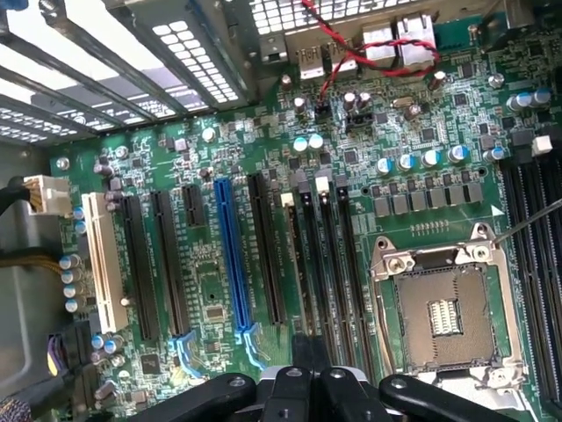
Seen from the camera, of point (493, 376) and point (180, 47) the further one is point (493, 376).
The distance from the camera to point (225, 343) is 21 cm.
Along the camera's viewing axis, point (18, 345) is 19 cm out.
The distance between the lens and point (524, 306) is 19 cm.
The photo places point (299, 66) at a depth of 20 cm.
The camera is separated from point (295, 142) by 20 cm.
